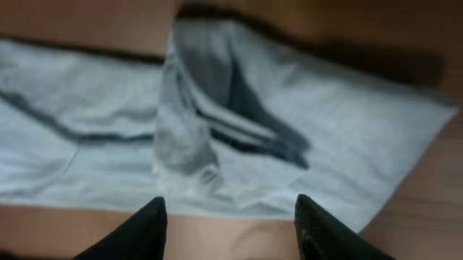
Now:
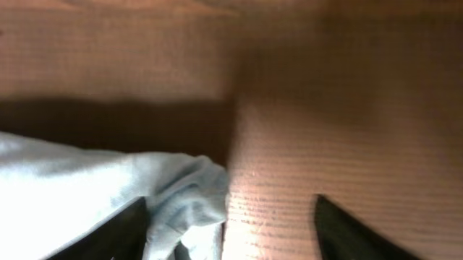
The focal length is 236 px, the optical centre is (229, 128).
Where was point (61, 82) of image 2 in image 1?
out of view
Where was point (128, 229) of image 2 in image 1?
on the gripper
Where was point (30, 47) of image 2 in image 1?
out of view
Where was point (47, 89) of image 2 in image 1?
out of view
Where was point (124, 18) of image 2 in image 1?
out of view
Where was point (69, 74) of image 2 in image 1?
out of view
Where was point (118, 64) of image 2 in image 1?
out of view
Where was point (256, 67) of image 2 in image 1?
out of view
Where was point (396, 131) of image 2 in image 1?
out of view
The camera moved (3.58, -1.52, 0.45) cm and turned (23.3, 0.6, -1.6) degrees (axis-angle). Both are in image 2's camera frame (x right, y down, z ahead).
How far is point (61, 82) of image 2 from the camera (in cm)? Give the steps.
Same point in image 1: out of view, so can't triangulate
Depth by eye: about 15.9 cm
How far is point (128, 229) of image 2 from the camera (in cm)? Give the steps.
Same point in image 1: it moves with the camera, so can't triangulate
Depth by eye: about 7.3 cm
